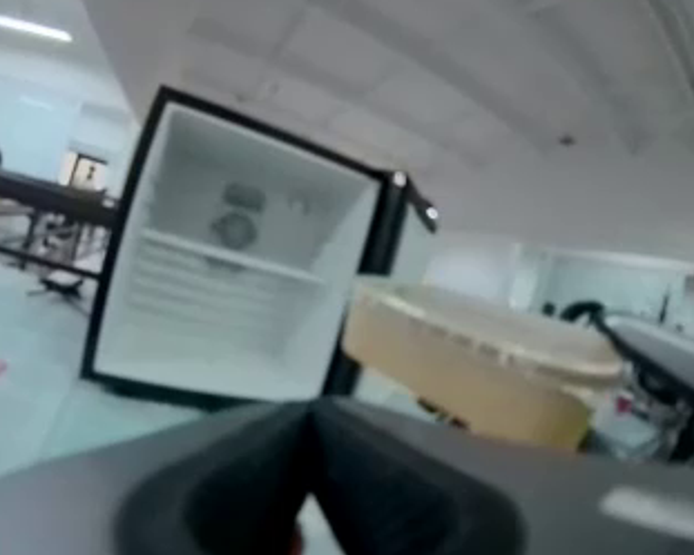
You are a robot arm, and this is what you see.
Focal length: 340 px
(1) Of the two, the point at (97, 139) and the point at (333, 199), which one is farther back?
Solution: The point at (97, 139).
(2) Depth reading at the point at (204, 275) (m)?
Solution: 0.64 m.
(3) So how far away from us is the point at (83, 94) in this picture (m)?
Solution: 3.11 m.
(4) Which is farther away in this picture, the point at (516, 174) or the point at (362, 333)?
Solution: The point at (516, 174).
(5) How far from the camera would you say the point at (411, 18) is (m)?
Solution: 2.54 m.
